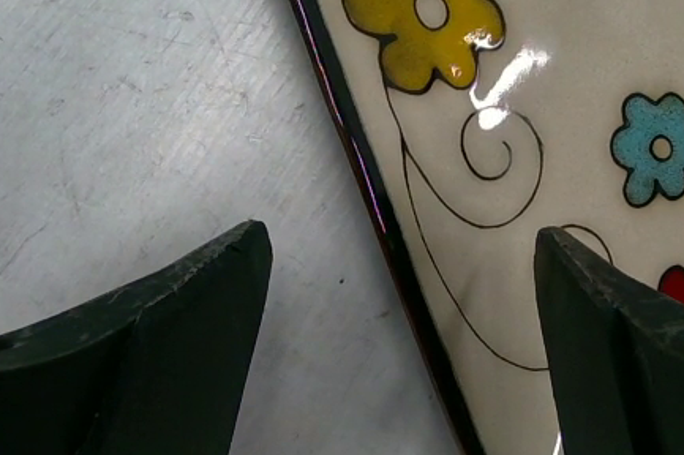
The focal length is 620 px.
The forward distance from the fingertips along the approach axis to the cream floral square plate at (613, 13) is 0.08m.
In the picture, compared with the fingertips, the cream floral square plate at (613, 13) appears higher.
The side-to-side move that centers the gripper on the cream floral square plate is 0.07m to the right.
